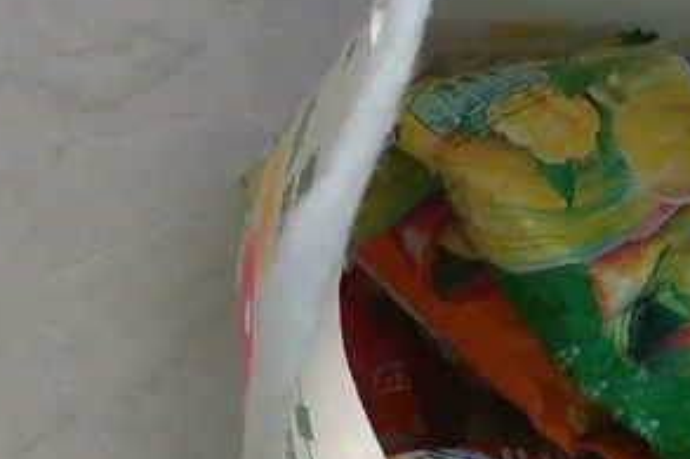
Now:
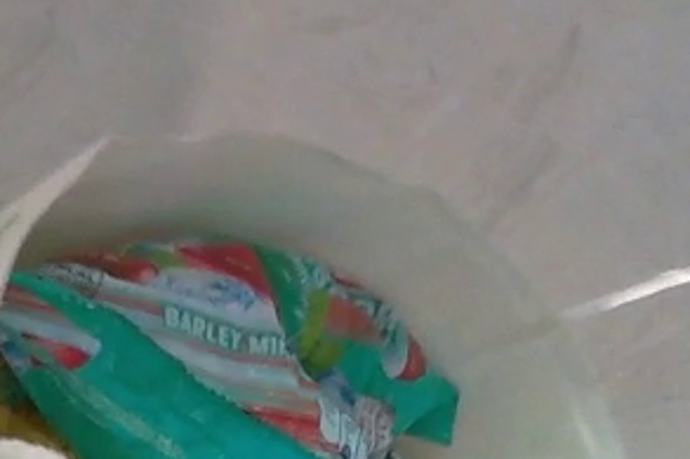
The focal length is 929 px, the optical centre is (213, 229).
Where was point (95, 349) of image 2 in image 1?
moved
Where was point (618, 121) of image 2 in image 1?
out of view
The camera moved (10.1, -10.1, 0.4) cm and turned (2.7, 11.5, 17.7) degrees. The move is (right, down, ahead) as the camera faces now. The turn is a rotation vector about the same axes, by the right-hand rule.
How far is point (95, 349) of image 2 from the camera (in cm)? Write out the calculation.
Same point in image 1: it moved, so can't triangulate
Depth by eye ≈ 19.8 cm
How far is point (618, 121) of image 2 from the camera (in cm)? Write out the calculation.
Same point in image 1: out of view, so can't triangulate
Depth by eye ≈ 60.4 cm
